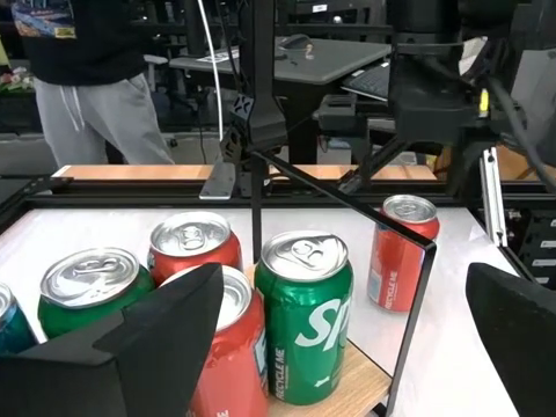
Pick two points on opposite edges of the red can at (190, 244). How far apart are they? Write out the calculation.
True size ≈ 5.8 cm
Endpoints: (149, 253), (236, 236)
Apparent size = sqrt((236 - 149)^2 + (253 - 236)^2) = 89 px
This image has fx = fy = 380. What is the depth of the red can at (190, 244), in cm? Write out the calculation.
Distance = focal length * true size / apparent size = 380 * 5.8 / 89 = 24.8 cm
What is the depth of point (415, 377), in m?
0.35
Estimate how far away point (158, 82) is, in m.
2.97
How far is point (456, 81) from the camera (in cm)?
29.0
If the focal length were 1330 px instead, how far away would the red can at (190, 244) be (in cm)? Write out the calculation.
Distance = focal length * true size / apparent size = 1330 * 5.8 / 89 = 86.7 cm
